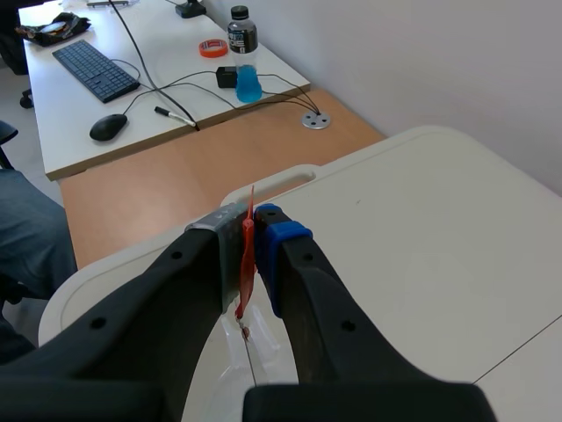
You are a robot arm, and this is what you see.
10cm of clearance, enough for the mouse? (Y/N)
Y
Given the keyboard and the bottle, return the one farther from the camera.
The keyboard
